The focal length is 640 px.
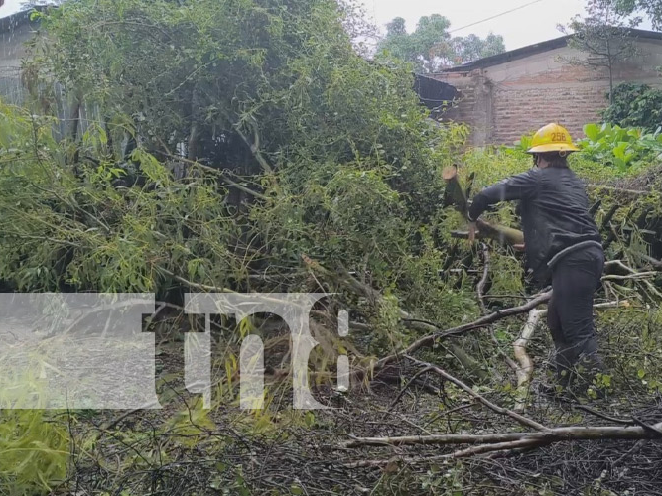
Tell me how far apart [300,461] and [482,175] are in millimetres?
3472

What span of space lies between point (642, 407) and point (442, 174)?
2.12 metres

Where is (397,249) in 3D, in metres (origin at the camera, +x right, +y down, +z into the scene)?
(0.40, 0.01, 3.80)

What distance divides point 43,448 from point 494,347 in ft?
7.66

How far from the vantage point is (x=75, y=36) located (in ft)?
14.7

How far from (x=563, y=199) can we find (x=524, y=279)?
1.18 m

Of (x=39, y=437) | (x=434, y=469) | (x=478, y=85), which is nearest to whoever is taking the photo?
(x=434, y=469)

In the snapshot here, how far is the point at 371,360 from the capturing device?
124 inches

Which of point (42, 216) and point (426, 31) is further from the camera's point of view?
point (426, 31)

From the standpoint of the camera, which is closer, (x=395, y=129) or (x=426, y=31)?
(x=395, y=129)

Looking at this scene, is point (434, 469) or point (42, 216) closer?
point (434, 469)

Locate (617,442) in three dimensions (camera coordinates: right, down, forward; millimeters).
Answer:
(963, 655, 2133)

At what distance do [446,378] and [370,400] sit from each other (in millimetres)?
465

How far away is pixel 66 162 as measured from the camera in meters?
4.16

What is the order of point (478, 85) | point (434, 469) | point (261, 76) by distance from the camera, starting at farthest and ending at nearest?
point (478, 85) > point (261, 76) > point (434, 469)

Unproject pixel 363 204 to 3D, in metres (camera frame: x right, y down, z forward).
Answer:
(0.19, -0.25, 3.67)

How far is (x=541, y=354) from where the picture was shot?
3.64m

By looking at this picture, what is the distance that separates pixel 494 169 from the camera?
5.26 m

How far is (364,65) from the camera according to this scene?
439 centimetres

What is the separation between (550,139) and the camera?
12.0ft

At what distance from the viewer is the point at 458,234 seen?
159 inches

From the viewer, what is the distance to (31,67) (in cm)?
470

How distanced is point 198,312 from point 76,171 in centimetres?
143
